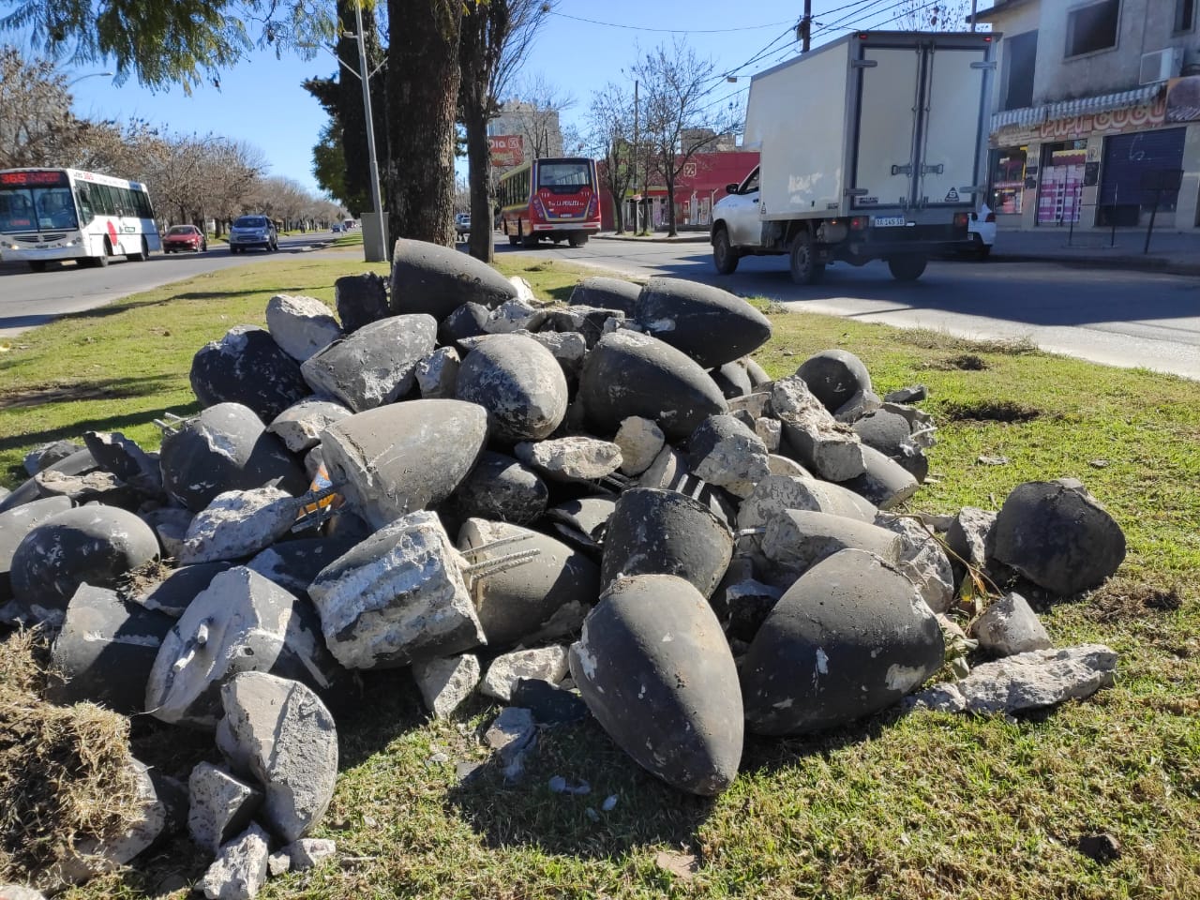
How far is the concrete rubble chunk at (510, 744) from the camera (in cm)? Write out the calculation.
Edges: (510, 706), (510, 780)
Physical span ≈ 22.3 cm
Span in pixels = 780 - 706 = 74 px
Focal length ≈ 850 px
Distance = focal length × physical span / span in pixels = 850 × 22.3 / 74 = 256.1 cm
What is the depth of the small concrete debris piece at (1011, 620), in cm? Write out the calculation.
Edges: (1008, 593), (1043, 649)
Physical span ≈ 22.8 cm
Span in pixels = √((1043 - 1008)² + (649 - 593)²) = 66 px
Distance = focal length × physical span / span in pixels = 850 × 22.8 / 66 = 293.6 cm
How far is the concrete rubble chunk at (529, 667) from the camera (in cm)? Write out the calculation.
Edges: (479, 688), (567, 655)
Physical span ≈ 31.7 cm
Span in pixels = √((567 - 479)² + (688 - 655)²) = 94 px
Distance = focal length × physical span / span in pixels = 850 × 31.7 / 94 = 286.6 cm
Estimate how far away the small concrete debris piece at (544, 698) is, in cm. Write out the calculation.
Edges: (512, 688), (583, 718)
Physical span ≈ 24.4 cm
Span in pixels = √((583 - 512)² + (718 - 688)²) = 77 px
Distance = focal length × physical span / span in pixels = 850 × 24.4 / 77 = 269.4 cm
